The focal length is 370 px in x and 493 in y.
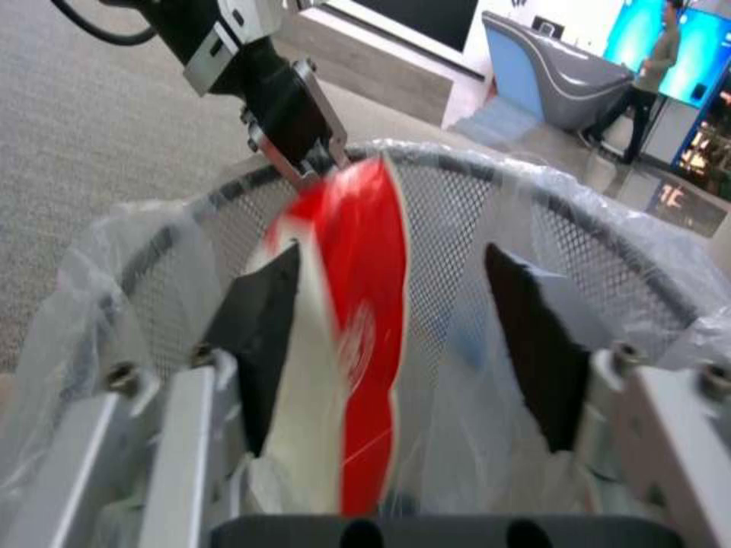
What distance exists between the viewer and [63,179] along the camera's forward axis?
32.69 inches

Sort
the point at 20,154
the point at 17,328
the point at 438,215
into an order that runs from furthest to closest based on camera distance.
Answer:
the point at 20,154 > the point at 17,328 > the point at 438,215

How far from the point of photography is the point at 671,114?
11.686 ft

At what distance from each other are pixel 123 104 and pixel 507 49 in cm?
386.5

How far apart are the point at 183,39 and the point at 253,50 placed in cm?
3.0

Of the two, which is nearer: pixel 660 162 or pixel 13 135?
pixel 13 135

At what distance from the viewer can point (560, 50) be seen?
360.6cm

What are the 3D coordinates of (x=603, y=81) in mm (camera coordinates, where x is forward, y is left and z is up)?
(3526, -2335, 1425)

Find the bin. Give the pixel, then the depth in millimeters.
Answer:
(594, 228), 186 millimeters

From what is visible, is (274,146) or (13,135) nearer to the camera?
(274,146)

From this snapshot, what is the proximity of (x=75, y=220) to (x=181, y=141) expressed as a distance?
0.429 meters

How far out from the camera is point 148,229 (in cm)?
14.8

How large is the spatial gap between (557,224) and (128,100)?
4.539 ft

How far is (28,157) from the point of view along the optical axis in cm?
84.3

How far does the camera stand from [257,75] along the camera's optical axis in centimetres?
16.7

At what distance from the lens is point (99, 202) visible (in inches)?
32.14

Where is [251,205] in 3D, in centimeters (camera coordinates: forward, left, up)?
(18.7, 5.8, 2.7)

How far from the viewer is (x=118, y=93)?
118.6 centimetres
